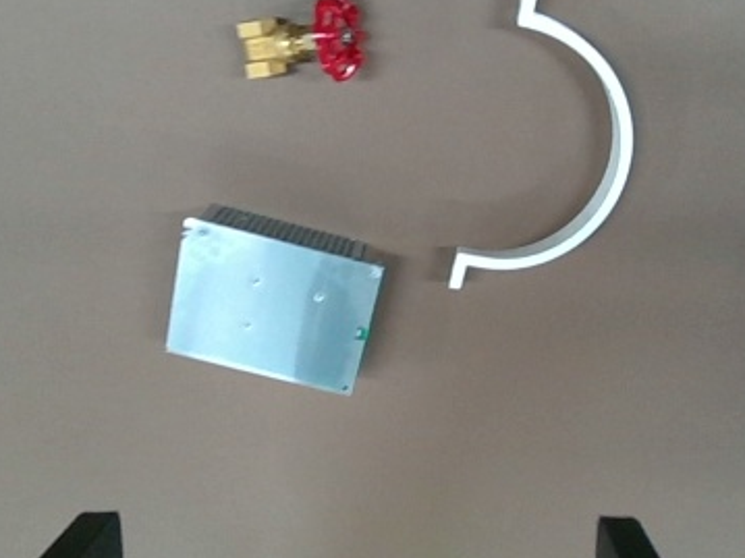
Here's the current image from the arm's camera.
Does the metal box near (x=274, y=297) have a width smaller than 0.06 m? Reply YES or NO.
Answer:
NO
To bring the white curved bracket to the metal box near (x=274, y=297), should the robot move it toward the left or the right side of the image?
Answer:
left
